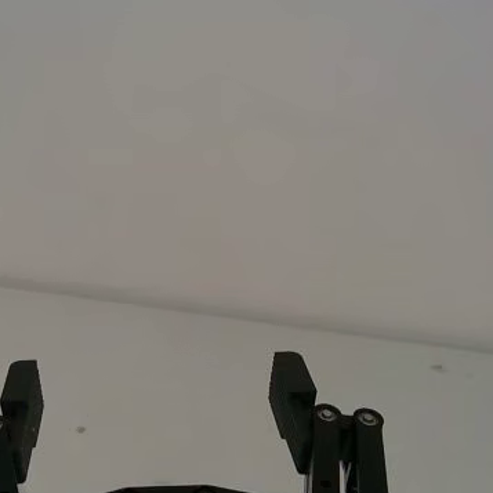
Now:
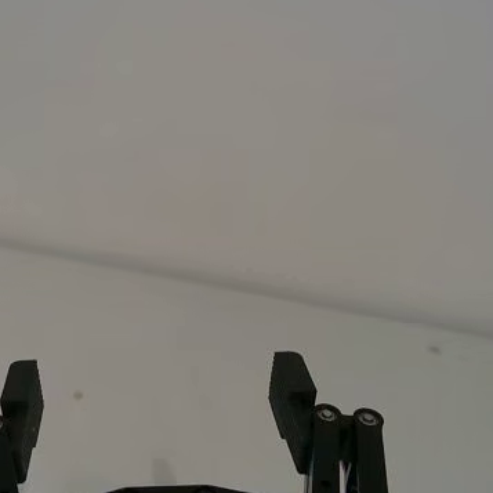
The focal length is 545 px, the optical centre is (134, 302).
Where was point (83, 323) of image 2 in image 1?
[81, 356]
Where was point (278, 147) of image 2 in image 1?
[265, 173]
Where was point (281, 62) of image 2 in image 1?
[262, 91]
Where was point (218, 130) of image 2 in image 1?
[206, 159]
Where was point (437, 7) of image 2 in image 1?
[408, 33]
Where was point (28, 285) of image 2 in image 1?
[24, 320]
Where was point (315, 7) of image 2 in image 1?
[292, 38]
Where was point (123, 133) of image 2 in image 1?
[113, 167]
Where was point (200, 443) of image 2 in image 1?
[204, 470]
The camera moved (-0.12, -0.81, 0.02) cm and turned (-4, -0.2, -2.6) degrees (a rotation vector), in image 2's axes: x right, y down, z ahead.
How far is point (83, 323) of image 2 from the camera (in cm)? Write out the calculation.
Same point in image 1: (81, 356)
Lens distortion: small
Corrected for the turn = (81, 356) rotated by (4, 0.2, 2.6) degrees = (82, 315)
Parallax in y = 315 − 323 = -8 px, too small to triangulate
Estimated depth ≈ 50.1 cm
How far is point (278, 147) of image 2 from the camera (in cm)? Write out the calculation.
Same point in image 1: (265, 173)
Lens distortion: small
Corrected for the turn = (265, 173) rotated by (4, 0.2, 2.6) degrees = (276, 138)
Parallax in y = 138 − 147 = -9 px, too small to triangulate
Estimated depth ≈ 48.7 cm
